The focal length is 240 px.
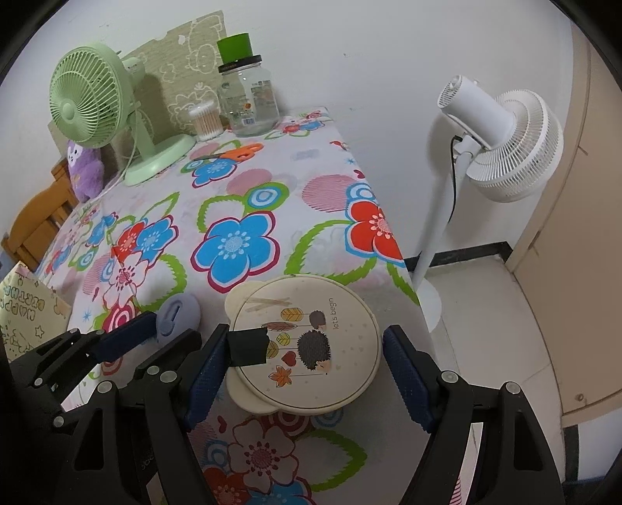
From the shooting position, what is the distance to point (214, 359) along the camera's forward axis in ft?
0.288

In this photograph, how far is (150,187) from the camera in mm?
318

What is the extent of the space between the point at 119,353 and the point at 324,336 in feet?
0.443

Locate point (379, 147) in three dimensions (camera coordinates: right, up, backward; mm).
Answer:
(177, 299, -533)

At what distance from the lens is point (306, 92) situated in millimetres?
418

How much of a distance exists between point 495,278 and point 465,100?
3.114 feet

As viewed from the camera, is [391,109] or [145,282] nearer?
[145,282]

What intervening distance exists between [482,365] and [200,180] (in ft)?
3.431

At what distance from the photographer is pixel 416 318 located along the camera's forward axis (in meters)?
0.133

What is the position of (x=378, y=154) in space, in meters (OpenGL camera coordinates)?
(0.176, 0.285, -0.549)

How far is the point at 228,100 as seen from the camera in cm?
30.7

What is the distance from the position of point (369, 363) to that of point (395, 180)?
623 millimetres

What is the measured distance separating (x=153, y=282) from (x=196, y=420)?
0.161 m

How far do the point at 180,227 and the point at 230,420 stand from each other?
19.4 centimetres

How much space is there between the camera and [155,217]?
25.0cm

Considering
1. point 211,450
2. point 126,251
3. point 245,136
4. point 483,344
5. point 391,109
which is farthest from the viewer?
point 483,344

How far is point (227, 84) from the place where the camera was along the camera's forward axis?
287 mm

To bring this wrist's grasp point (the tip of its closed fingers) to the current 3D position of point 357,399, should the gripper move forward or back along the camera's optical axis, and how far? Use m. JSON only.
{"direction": "back", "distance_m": 0.019}

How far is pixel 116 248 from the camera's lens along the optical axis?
229 millimetres

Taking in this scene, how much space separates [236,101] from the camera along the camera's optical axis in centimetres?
30.6

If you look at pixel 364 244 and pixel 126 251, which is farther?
pixel 126 251

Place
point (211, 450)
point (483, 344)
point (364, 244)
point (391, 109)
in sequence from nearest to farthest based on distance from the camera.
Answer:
point (211, 450) < point (364, 244) < point (391, 109) < point (483, 344)

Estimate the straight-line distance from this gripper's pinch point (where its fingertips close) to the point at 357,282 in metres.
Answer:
0.047

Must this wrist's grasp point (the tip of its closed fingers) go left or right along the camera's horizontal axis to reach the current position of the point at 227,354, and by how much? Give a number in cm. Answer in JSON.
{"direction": "left", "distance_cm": 3.9}

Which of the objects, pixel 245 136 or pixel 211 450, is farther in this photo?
pixel 245 136

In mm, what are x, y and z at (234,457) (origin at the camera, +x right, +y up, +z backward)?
(-41, -105, -95)

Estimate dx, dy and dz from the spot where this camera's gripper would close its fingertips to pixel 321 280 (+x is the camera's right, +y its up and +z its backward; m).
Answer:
(0.006, 0.029, -0.002)
